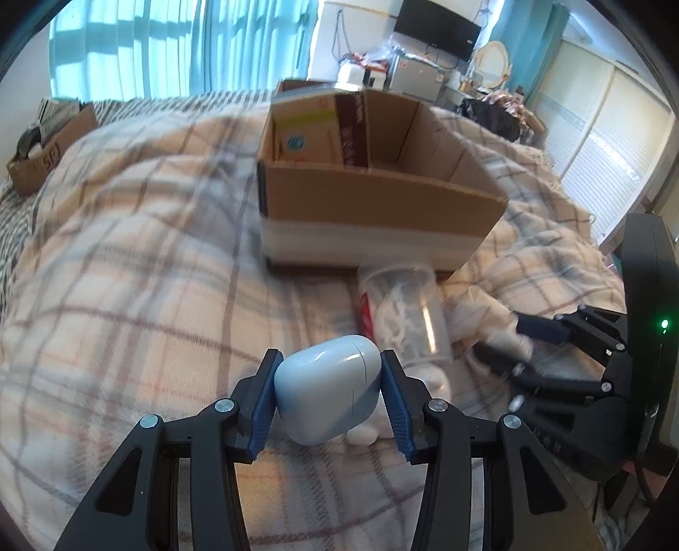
1. Give the depth of the plaid blanket at (127, 296) relative to the camera. Report lengths in centimeters. Digits only.
11.2
2. the depth at the surface at (453, 141), in centimeters? Digits only.
22.4
3. please estimate depth for the pale blue earbud case at (326, 391)
Report lengths in centimeters. Digits only.
9.3
4. Depth estimate for the surface at (127, 229), please. Report lengths in centimeters. Digits only.
13.8
5. Give me the range from the camera to the surface at (427, 305). Report lengths in centimeters. Digits only.
18.4
6. More than 300 cm between the camera and the surface at (394, 83)? Reply YES or NO.
NO
7. The surface at (221, 333) or the surface at (426, 242): which one is nearer the camera?
surface at (221, 333)
